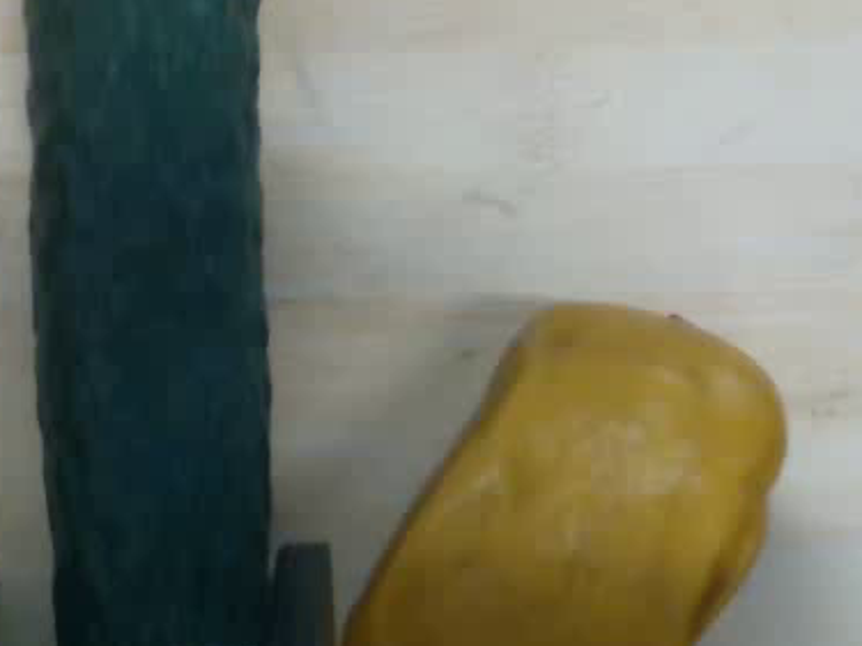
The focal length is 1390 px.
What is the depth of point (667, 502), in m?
0.21
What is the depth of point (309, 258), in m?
0.27
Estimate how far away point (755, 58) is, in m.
0.27
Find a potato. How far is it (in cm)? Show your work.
Position in the image: (582, 539)
Edges: (438, 469), (709, 625)
Size in pixels = √((709 − 438)² + (625 − 469)²) = 313 px
Actual size ≈ 4.7 cm
Depth = focal length × actual size ÷ size in pixels = 1390 × 4.7 ÷ 313 = 20.9 cm
